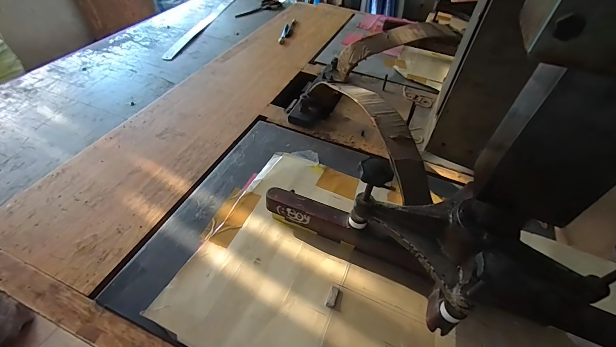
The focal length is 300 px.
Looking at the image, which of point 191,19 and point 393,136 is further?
point 191,19

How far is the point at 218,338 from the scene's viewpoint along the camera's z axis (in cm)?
33.7

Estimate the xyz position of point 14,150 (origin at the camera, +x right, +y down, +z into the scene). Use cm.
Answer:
(-52.2, -4.1, 54.0)

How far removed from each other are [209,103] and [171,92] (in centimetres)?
10.1

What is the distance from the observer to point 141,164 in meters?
0.516

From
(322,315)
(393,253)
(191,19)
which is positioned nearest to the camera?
(322,315)

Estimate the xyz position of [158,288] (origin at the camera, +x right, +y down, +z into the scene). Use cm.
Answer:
(-18.0, 13.9, 36.6)

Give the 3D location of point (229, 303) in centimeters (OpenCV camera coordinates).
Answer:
(-9.4, 15.5, 36.3)

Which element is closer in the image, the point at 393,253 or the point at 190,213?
the point at 393,253

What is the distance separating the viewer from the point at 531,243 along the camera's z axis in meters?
0.443

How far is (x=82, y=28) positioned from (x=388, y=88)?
7.941 feet

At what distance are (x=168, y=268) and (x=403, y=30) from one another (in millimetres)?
654

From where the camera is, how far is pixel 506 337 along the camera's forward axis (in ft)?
1.178

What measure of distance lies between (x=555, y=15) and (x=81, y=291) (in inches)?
19.87

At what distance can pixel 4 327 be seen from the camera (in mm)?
997

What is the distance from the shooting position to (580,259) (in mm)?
417

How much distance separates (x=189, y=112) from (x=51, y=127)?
0.861ft

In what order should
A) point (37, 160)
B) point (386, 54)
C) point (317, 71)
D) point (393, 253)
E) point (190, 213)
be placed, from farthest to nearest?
point (386, 54)
point (317, 71)
point (37, 160)
point (190, 213)
point (393, 253)

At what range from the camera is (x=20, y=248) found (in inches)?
15.76

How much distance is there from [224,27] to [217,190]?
668 mm

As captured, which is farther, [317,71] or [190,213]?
[317,71]

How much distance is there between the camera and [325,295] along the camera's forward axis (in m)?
0.376

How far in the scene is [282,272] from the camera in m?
0.396
